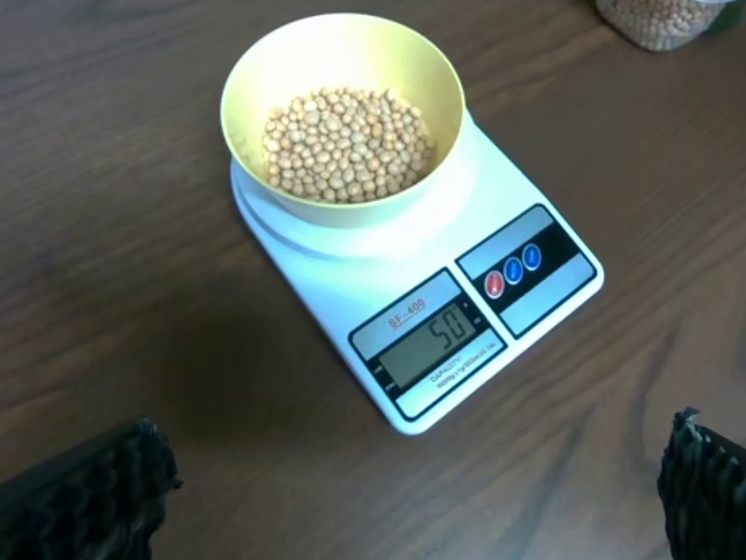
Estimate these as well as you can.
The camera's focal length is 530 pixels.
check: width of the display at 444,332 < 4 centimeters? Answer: Yes.
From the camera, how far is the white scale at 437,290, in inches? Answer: 11.3 inches.
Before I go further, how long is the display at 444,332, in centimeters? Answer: 5.0 centimeters.
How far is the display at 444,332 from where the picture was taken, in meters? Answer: 0.279 meters.
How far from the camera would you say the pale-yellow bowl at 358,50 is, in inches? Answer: 11.5 inches.
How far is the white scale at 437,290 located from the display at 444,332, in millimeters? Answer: 23 millimeters.
